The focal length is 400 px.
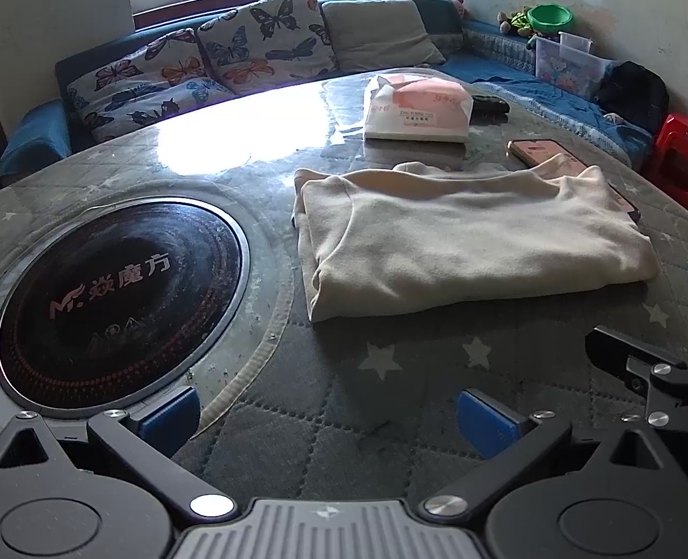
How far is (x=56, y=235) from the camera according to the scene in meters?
0.333

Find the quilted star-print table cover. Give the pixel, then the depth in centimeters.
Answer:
(382, 432), 19.5 centimeters

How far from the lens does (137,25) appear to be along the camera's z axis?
5.099 ft

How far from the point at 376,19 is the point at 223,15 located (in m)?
0.804

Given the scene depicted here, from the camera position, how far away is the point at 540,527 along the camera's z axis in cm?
4.9

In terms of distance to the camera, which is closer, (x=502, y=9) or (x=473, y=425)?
(x=473, y=425)

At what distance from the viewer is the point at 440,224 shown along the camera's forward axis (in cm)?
28.2

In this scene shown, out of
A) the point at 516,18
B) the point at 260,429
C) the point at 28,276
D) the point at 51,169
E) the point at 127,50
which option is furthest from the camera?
the point at 516,18

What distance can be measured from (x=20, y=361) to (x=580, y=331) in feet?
1.326

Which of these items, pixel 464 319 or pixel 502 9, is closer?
pixel 464 319

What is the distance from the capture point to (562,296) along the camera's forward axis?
10.26 inches

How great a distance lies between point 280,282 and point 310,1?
194.9 centimetres

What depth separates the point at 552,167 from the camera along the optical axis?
0.362 meters

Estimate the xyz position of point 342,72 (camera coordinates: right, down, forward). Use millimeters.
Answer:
(-1, -1030, 1801)

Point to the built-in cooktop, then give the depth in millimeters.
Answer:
[122,300], 267 millimeters

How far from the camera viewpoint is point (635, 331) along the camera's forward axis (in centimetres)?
23.4

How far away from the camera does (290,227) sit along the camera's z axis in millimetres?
320

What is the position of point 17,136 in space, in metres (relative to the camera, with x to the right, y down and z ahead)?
(-1.129, -0.513, 0.980)

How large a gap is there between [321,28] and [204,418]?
2032 millimetres
